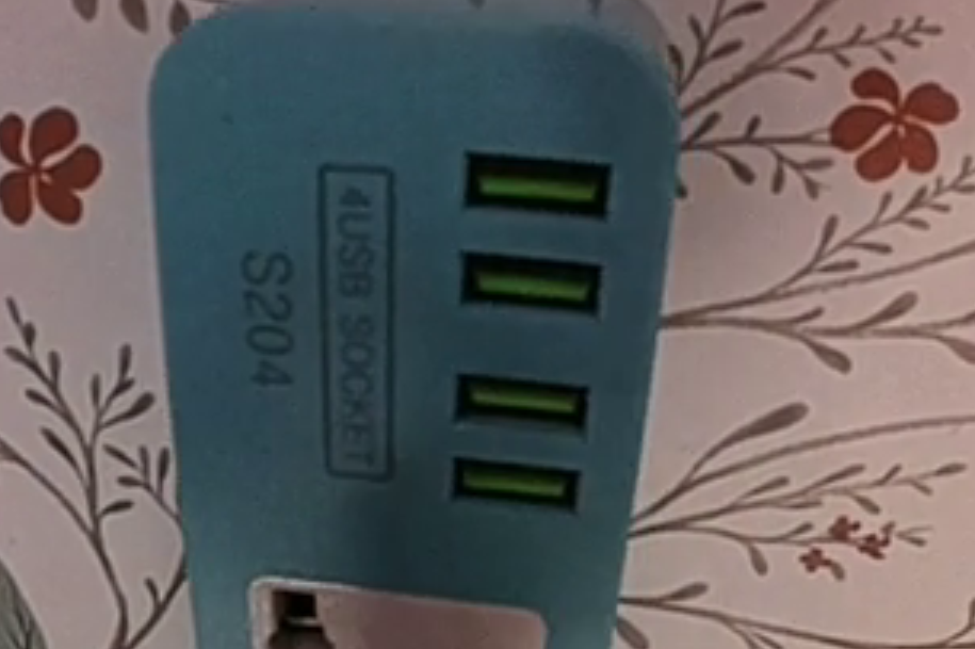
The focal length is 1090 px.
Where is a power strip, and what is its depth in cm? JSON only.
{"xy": [413, 167], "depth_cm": 9.5}
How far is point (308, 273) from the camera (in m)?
0.101
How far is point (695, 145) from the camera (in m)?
0.119
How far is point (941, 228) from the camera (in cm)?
11.9
